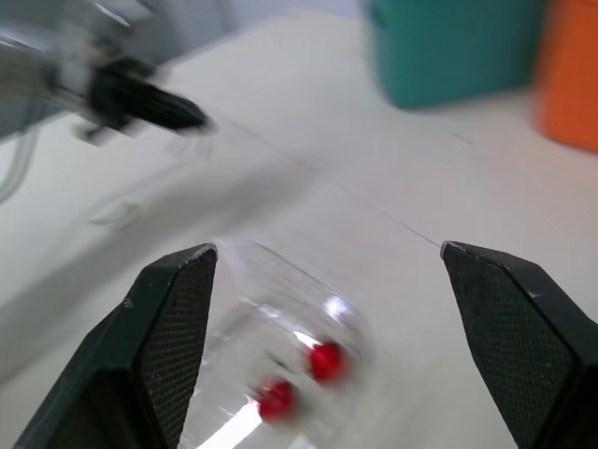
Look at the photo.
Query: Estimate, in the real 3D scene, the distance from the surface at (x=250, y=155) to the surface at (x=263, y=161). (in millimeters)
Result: A straight line from the surface at (x=250, y=155) to the surface at (x=263, y=161) would be 25 millimeters long.
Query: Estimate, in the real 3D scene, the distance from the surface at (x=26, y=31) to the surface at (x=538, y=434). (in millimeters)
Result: A straight line from the surface at (x=26, y=31) to the surface at (x=538, y=434) would be 416 millimeters long.
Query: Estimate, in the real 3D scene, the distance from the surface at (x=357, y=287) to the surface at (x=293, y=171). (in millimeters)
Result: A straight line from the surface at (x=357, y=287) to the surface at (x=293, y=171) would be 181 millimeters long.
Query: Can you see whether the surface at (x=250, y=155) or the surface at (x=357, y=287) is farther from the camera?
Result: Between the surface at (x=250, y=155) and the surface at (x=357, y=287), the object deeper in the scene is the surface at (x=250, y=155).
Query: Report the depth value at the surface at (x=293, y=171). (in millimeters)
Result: The camera is separated from the surface at (x=293, y=171) by 441 millimeters.
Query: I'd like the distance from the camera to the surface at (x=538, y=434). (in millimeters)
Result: The camera's distance to the surface at (x=538, y=434) comes out to 63 millimeters.
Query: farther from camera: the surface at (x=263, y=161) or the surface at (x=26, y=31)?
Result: Comparing the surface at (x=263, y=161) with the surface at (x=26, y=31), the object at greater depth is the surface at (x=263, y=161).
